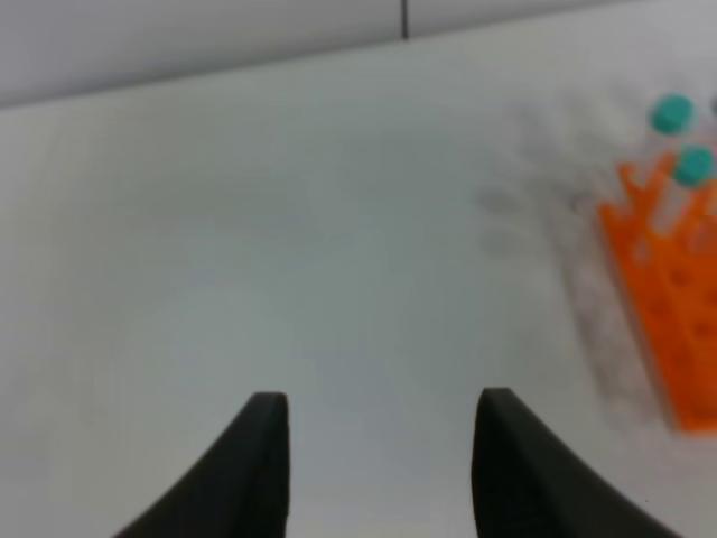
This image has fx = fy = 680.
Prompt: Does point (679, 503) fall at a range of less than 20 centimetres from the camera? Yes or no?
Response: no

Prompt: How far does point (636, 154) lie from the point of view of this shot?
Response: approx. 46.4 centimetres

Prompt: Estimate the camera's range to point (517, 22).
Response: approx. 53.6 centimetres

